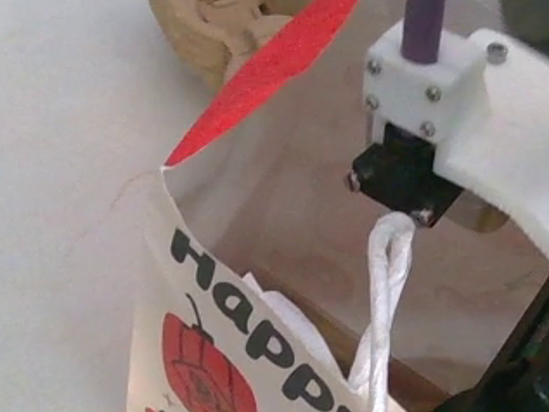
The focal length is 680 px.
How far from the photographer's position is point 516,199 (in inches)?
5.37

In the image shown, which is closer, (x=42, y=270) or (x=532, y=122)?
(x=532, y=122)

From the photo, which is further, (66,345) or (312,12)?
(66,345)

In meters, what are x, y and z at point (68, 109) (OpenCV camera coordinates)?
(-0.136, -0.063, 0.482)

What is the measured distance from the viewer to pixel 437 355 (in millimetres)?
334

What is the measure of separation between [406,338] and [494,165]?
0.22 metres

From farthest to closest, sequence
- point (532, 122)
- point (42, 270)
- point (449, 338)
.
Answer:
1. point (42, 270)
2. point (449, 338)
3. point (532, 122)

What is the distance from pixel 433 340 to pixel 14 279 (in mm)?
244

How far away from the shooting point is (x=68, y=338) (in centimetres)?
39.8

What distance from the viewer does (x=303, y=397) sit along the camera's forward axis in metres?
0.16

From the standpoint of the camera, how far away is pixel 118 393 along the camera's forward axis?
0.39m

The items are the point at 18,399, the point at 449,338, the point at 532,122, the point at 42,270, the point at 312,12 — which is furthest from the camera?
the point at 42,270

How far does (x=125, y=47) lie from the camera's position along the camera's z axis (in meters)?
0.52

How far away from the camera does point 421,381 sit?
34.7 centimetres

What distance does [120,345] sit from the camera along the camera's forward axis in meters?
0.40

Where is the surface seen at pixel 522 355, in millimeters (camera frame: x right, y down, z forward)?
(55, 33, 144)

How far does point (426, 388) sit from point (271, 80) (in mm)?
227

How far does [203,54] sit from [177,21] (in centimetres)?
2.5

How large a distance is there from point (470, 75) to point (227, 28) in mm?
370

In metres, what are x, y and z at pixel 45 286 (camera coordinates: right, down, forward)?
(-0.131, 0.047, 0.413)

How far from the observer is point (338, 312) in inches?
13.68

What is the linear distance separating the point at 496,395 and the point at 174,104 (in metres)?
0.39

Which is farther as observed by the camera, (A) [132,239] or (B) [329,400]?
(A) [132,239]
